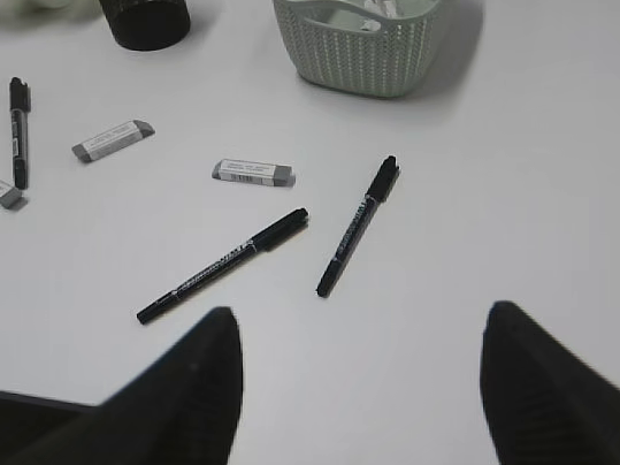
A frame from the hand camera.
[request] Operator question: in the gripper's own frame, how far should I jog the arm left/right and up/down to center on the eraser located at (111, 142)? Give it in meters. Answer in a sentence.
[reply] It's 0.203 meters to the left and 0.054 meters down in the gripper's frame.
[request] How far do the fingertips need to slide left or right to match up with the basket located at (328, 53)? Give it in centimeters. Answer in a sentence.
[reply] Taken left-right from the claw, the basket located at (328, 53) is located 2.3 centimeters to the left.
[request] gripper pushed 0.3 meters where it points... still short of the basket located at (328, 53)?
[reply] Yes.
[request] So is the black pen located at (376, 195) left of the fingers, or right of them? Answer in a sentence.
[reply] Measured against the claw, the black pen located at (376, 195) lies right.
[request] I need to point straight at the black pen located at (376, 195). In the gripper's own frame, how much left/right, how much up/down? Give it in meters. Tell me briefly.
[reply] Shift 0.015 meters to the right and 0.082 meters down.
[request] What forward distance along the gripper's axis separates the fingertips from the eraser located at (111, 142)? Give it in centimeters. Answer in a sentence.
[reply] Along the tool axis, the eraser located at (111, 142) sits beyond the tool tip by 36.3 centimeters.
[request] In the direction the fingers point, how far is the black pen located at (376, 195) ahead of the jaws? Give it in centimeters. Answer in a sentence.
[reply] In the pointing direction, the distance still to close between the jaws and the black pen located at (376, 195) is 30.8 centimeters.
